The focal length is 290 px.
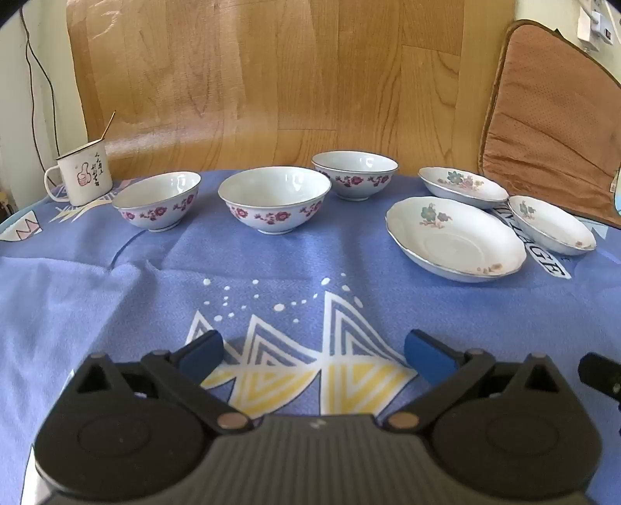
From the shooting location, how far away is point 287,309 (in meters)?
0.169

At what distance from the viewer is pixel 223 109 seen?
371 millimetres

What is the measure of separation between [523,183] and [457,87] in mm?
175

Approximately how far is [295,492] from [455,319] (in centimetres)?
15.1

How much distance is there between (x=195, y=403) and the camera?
63mm

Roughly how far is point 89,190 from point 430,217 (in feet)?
1.459

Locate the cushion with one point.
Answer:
(551, 128)

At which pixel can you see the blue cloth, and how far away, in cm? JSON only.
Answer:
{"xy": [311, 264], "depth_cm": 20.1}

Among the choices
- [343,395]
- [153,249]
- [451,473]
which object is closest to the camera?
[451,473]

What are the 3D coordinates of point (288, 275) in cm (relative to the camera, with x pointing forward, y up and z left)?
(19.3, -0.7, 1.9)

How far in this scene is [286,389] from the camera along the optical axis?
0.418ft

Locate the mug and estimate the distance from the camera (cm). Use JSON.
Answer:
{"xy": [84, 177], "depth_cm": 30.0}

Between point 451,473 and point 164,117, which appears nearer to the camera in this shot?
point 451,473

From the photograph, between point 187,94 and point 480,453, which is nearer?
point 480,453

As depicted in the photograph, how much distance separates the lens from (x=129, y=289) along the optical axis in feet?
0.575

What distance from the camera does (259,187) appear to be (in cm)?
25.3

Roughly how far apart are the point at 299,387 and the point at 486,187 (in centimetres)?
33.4

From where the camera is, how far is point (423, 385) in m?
0.124

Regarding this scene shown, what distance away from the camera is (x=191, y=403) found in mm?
63

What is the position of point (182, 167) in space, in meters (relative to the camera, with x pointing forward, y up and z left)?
(0.399, 0.154, 0.213)
